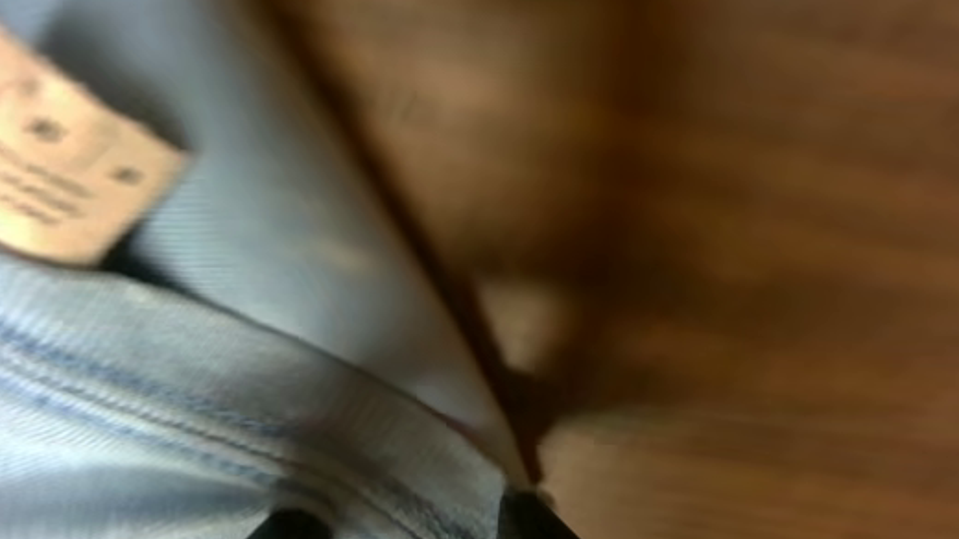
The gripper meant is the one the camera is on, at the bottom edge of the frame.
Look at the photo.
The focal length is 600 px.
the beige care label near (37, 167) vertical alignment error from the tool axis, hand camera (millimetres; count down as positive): -53
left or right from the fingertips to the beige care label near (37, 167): left
